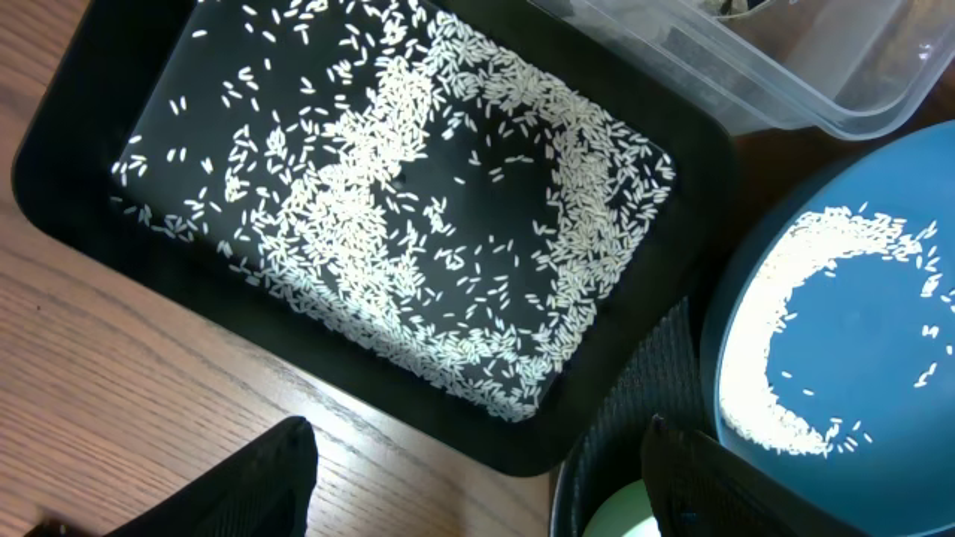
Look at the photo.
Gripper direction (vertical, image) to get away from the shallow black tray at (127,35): down.
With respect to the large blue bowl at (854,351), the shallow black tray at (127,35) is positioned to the left in the frame.
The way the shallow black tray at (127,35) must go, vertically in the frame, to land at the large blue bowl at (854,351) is down.
